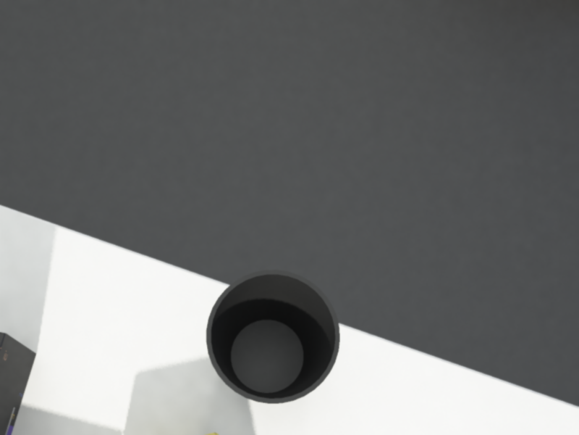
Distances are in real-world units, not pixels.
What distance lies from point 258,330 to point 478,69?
1.09m

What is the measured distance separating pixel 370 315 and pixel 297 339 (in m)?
0.75

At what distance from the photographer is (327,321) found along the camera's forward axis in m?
0.45

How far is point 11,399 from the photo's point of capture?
1.501 feet

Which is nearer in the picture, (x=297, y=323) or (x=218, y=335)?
(x=218, y=335)

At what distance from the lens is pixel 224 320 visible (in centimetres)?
45.9

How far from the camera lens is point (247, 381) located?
19.41 inches

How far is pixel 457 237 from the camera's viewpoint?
4.272 ft

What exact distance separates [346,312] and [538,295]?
356 mm

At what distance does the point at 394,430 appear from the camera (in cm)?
49.3

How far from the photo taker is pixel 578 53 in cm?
147.2

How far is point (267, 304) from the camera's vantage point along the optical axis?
1.589 feet

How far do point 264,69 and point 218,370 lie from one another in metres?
1.05

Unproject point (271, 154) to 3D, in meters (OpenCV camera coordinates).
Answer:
(-0.035, -0.121, 1.332)

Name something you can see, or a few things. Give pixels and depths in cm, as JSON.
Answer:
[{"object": "cup", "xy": [273, 336], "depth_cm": 50.6}]

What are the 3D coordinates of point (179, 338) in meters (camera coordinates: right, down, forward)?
(-0.079, 0.087, 0.504)

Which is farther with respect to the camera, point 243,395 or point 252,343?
point 252,343

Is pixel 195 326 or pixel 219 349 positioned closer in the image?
pixel 219 349
